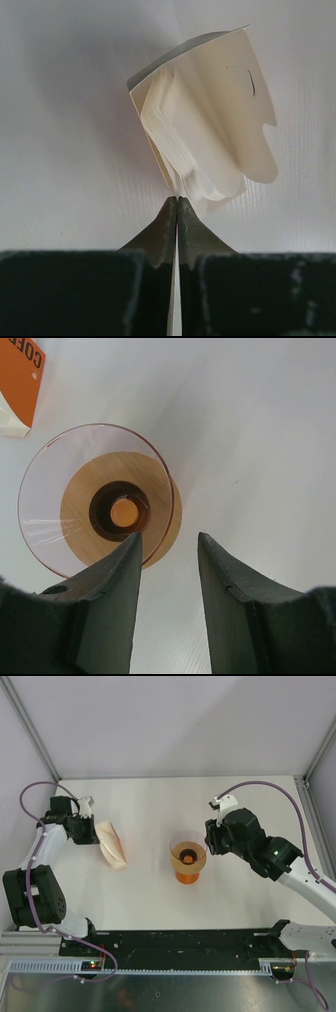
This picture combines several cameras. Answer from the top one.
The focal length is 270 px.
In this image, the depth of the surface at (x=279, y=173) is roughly 278 mm.
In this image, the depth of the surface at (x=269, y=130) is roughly 263 mm.
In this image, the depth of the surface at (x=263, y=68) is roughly 244 mm.
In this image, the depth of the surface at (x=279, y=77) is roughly 249 mm.
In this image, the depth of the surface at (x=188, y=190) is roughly 147 mm.
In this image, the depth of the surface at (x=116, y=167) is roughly 240 mm.
